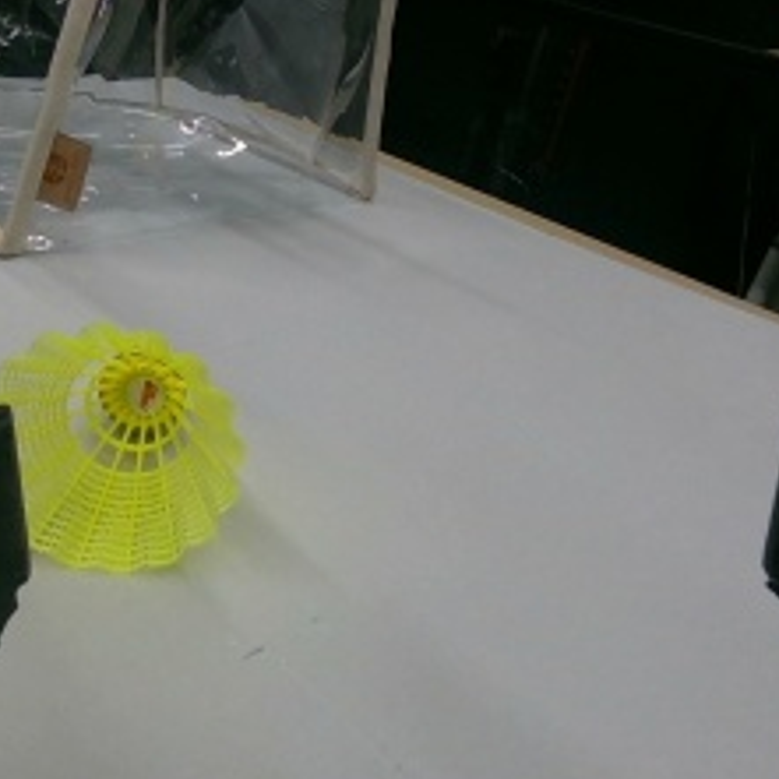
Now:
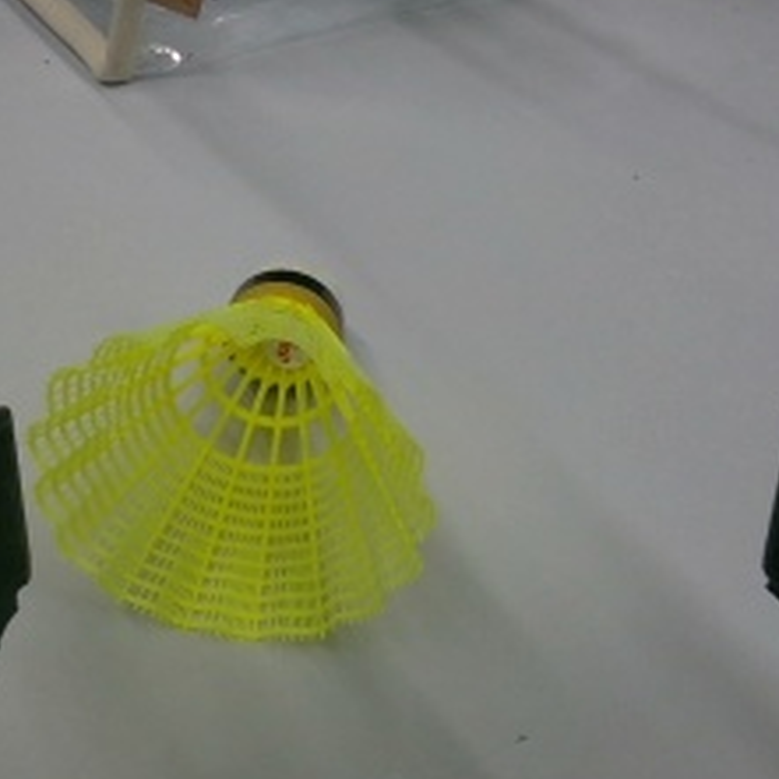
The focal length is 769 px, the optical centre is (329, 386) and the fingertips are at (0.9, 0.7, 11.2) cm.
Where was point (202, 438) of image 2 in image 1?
[86, 454]
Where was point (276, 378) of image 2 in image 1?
[138, 422]
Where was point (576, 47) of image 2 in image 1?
[353, 243]
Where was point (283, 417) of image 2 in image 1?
[144, 444]
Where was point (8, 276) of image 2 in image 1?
out of view
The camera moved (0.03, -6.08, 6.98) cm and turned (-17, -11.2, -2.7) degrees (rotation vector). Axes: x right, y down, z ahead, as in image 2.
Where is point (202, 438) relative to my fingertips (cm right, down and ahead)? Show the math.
In image 1: (86, 454)
Lens distortion: small
Corrected for the turn = (86, 454) rotated by (17, 11.2, 2.7) degrees = (244, 217)
Shift in y = 217 - 438 = -221 px
Pixels from centre = 217 - 386 = -169 px
Depth = (focal length * move down - pixels from centre * move ahead) / shift = (769 * (-6.08) - (-169) * 6.98) / (-221) = (-4675.52 - (-1179.62)) / (-221) = -3495.9 / (-221) = 15.8 cm
Right of the camera = (x - centre x) * depth / focal length = (202 - 329) * 15.8 / 769 = -2.6 cm
Down from the camera = (y - centre y) * depth / focal length = (438 - 386) * 15.8 / 769 = 1.1 cm
From the fingertips = (right, down, depth) - fingertips = (-2.6, 1.1, 15.8) - (0.9, 0.7, 11.2) = (-3.5, 0.4, 4.6) cm
Between the fingers? no
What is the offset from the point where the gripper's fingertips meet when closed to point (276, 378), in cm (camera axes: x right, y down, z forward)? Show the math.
In image 1: (138, 422)
Lens distortion: small
Corrected for the turn = (138, 422) rotated by (17, 11.2, 2.7) degrees = (294, 186)
Shift in y = 186 - 378 = -192 px
Pixels from centre = 186 - 386 = -200 px
Depth = (focal length * move down - pixels from centre * move ahead) / shift = (769 * (-6.08) - (-200) * 6.98) / (-192) = (-4675.52 - (-1396)) / (-192) = -3279.52 / (-192) = 17.1 cm
Right of the camera = (x - centre x) * depth / focal length = (276 - 329) * 17.1 / 769 = -1.2 cm
Down from the camera = (y - centre y) * depth / focal length = (378 - 386) * 17.1 / 769 = -0.2 cm
From the fingertips = (right, down, depth) - fingertips = (-1.2, -0.2, 17.1) - (0.9, 0.7, 11.2) = (-2.1, -0.9, 5.9) cm
Between the fingers? no
